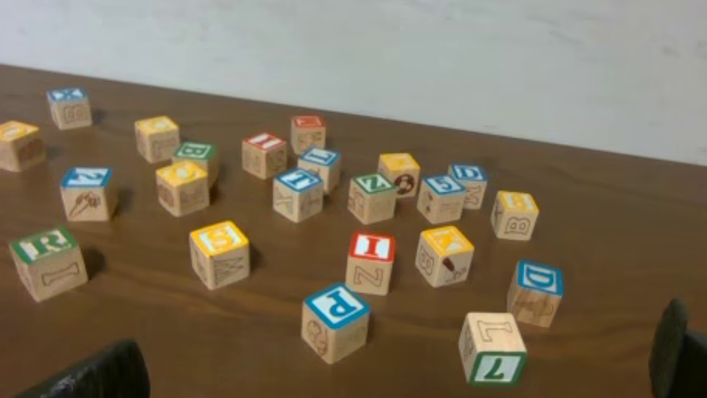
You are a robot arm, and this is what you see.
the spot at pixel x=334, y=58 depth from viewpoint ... 589 mm
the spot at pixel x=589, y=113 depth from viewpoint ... 584 mm
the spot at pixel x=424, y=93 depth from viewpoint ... 597 mm
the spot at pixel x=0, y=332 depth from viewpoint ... 304 mm
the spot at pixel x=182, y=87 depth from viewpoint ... 631 mm
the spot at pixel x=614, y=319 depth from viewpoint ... 349 mm
